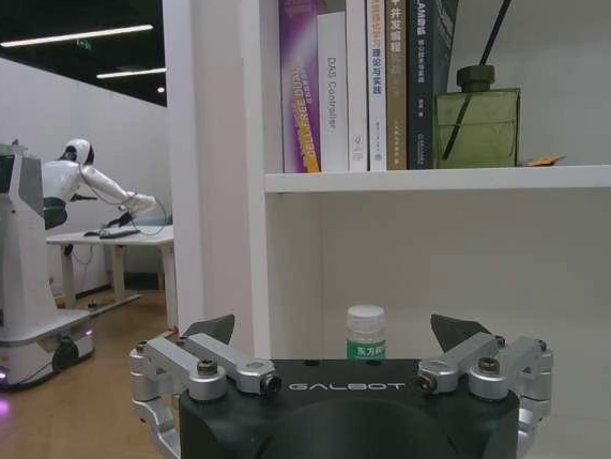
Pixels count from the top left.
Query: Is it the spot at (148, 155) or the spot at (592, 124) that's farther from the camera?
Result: the spot at (148, 155)
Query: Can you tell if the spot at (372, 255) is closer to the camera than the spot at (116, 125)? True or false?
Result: true
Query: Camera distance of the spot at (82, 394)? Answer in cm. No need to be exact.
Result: 219 centimeters
